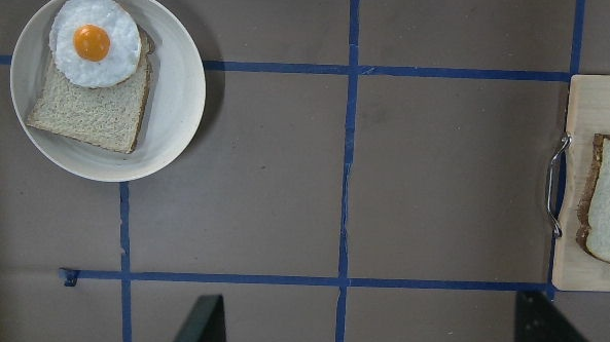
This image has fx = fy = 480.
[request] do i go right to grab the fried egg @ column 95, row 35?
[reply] no
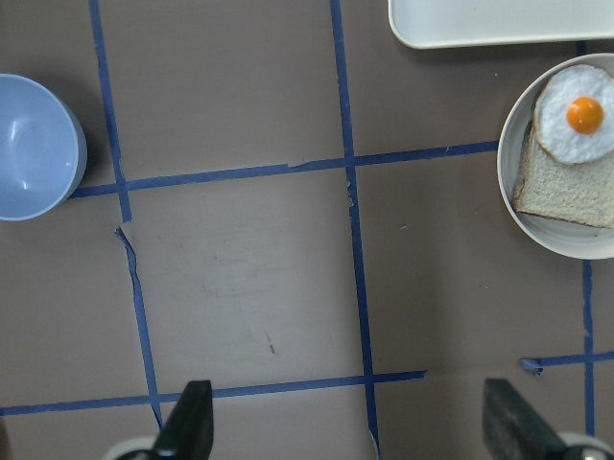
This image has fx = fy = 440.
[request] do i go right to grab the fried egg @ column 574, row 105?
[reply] yes
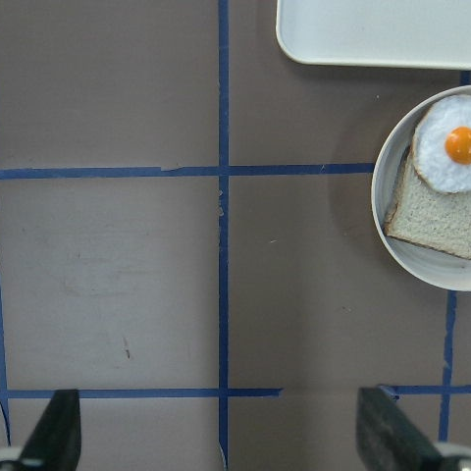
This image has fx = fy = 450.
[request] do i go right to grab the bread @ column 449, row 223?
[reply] yes
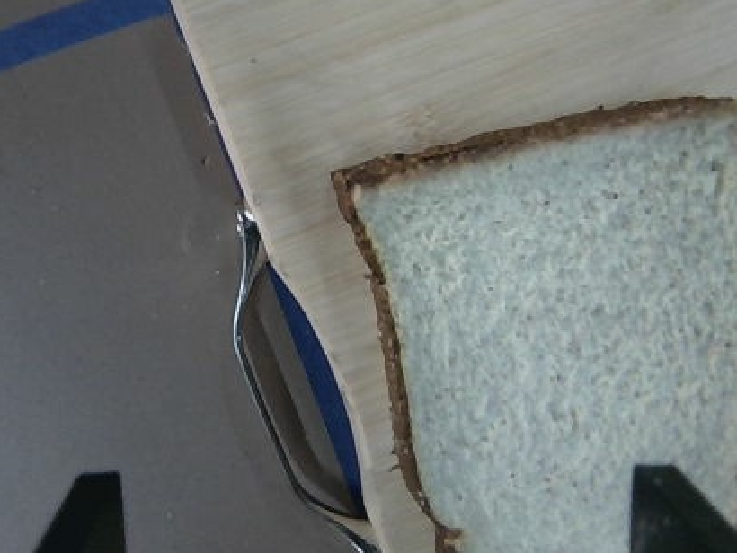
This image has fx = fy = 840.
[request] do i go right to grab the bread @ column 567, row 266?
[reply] yes
